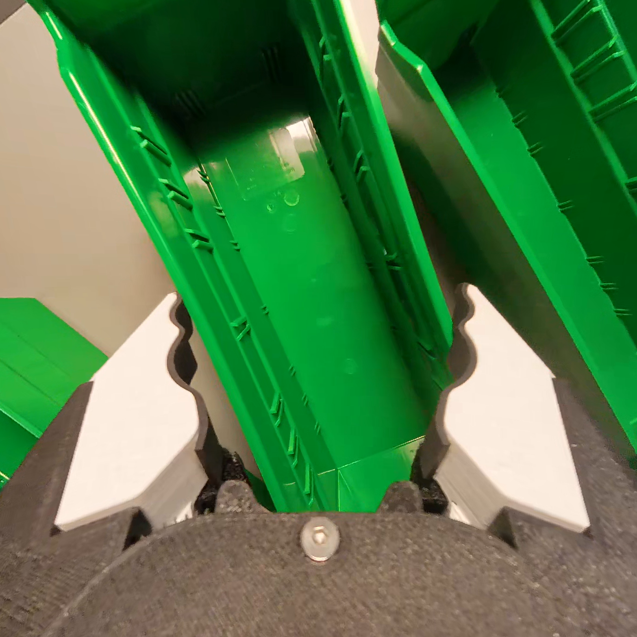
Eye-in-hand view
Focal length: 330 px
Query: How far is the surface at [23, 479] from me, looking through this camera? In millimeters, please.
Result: I'd say 63 millimeters.
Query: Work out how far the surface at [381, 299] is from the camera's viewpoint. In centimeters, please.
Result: Around 21.6 centimeters.
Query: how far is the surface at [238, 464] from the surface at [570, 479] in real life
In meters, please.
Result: roughly 0.251 meters
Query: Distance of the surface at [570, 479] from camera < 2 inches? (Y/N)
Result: N
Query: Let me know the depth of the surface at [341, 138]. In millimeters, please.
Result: Maybe 161 millimeters.
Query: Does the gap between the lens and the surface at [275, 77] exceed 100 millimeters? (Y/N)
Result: Y
